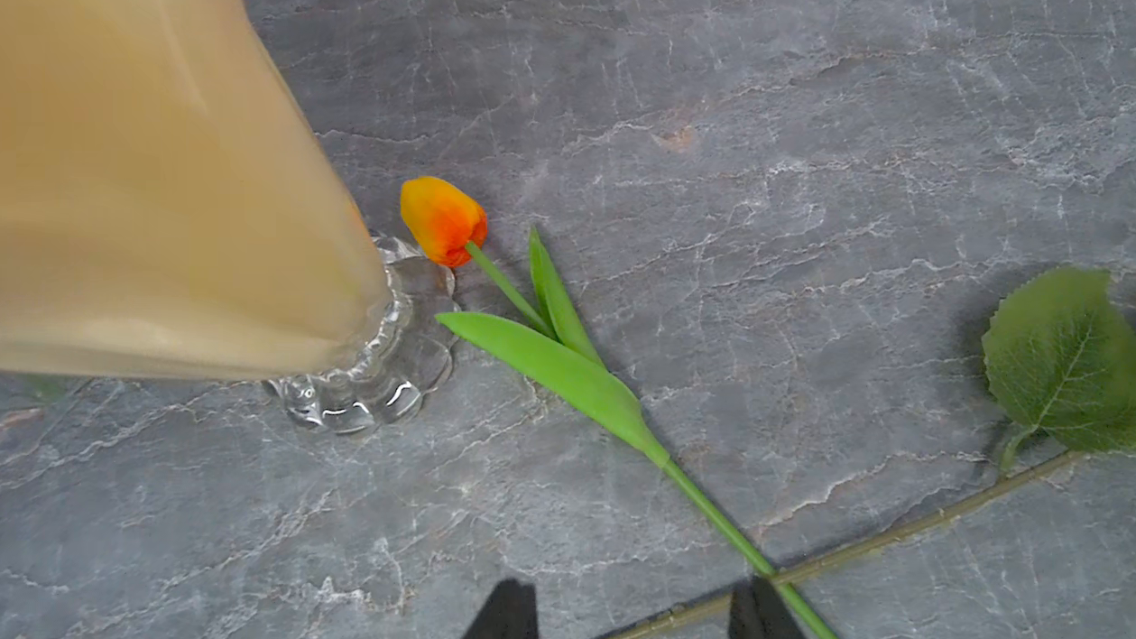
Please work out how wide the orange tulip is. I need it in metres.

0.040

